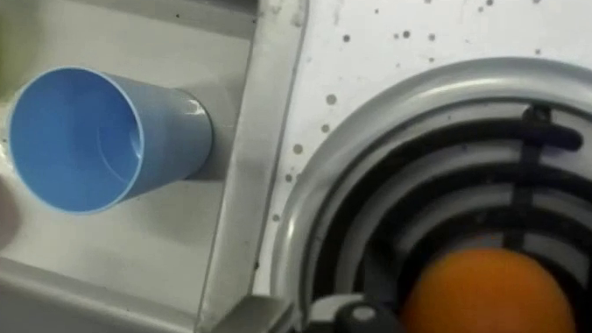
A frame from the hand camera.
> Find the depth of the stove burner located at (512,75). (in millimetres) Leave out the unit.
171
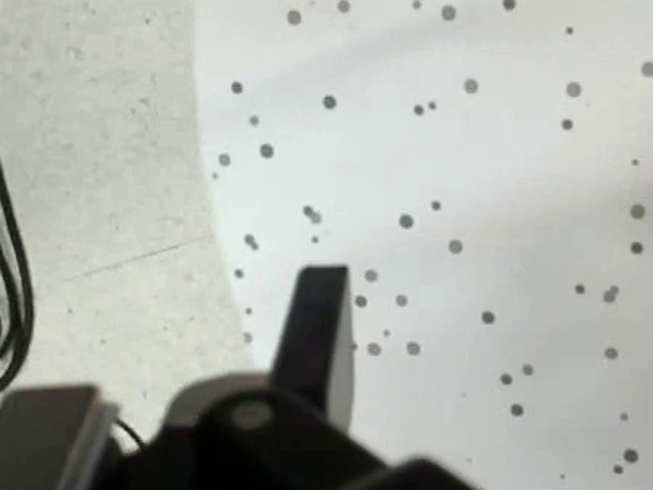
> Find the depth of the speckled white countertop located at (481,167). (in millimetres) Leave out the unit.
238
